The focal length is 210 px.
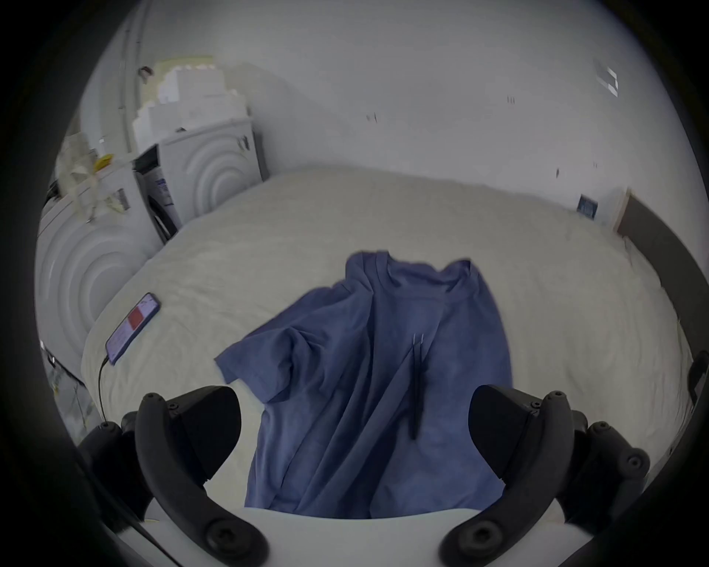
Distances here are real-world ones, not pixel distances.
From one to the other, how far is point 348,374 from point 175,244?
576 millimetres

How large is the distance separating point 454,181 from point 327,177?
1.818ft

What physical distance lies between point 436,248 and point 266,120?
1.161 metres

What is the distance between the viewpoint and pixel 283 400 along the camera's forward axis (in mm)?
188

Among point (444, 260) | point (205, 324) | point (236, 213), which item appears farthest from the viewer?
point (236, 213)

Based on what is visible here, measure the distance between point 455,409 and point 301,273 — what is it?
29.2 cm

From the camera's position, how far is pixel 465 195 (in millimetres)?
664

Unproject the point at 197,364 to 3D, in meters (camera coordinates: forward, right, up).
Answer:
(0.217, -0.212, -0.108)

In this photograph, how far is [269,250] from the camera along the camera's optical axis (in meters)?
0.388

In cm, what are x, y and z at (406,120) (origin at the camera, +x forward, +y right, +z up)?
(74.1, 23.2, 74.5)

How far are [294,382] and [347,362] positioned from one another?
2.37 inches

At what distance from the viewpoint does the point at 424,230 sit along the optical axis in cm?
43.5

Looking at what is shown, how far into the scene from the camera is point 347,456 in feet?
0.472

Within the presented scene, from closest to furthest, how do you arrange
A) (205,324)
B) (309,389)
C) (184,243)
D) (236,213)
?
(309,389), (205,324), (184,243), (236,213)

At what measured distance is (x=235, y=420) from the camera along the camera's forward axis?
0.227 ft

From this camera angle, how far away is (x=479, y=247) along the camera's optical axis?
0.393m

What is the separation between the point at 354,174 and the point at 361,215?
0.418m

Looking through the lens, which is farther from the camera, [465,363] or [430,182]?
[430,182]

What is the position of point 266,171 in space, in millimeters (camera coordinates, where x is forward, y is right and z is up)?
(1082, -541, 684)

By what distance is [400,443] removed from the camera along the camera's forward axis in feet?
0.515

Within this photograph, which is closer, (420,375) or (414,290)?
(420,375)

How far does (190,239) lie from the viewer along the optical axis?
447 millimetres

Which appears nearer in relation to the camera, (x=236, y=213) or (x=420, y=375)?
(x=420, y=375)
